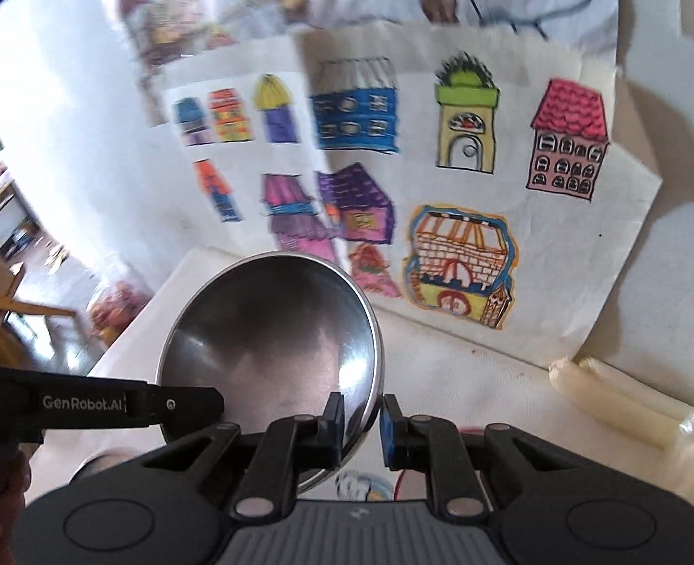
| measured depth of the spot at pixel (375,548) | 4.3 cm |
| 3D dist the spot at pixel (521,381) to the spot at pixel (235,435) | 22.3 cm |
| the spot at pixel (521,381) distance from lens | 23.5 cm |
